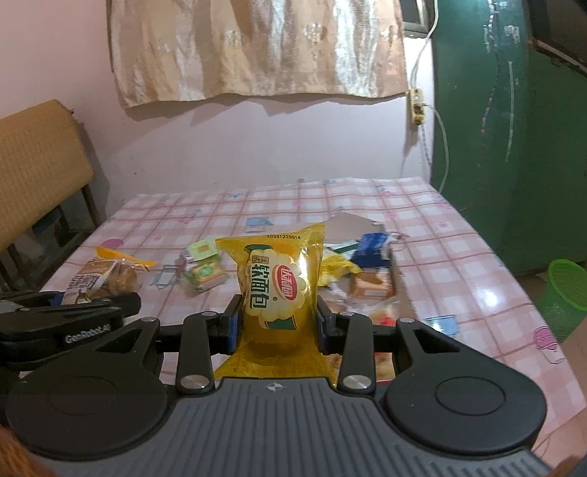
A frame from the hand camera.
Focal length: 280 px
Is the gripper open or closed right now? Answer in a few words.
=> Closed on a packet
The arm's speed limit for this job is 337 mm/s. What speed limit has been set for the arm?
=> The arm's speed limit is 337 mm/s.
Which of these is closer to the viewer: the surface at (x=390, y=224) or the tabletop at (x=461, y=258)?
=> The tabletop at (x=461, y=258)
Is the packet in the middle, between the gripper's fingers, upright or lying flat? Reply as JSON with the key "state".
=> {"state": "upright"}
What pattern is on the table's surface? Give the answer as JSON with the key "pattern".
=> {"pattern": "checked"}
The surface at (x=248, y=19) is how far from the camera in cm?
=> 81.0 cm
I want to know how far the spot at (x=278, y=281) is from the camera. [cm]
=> 11.8 cm
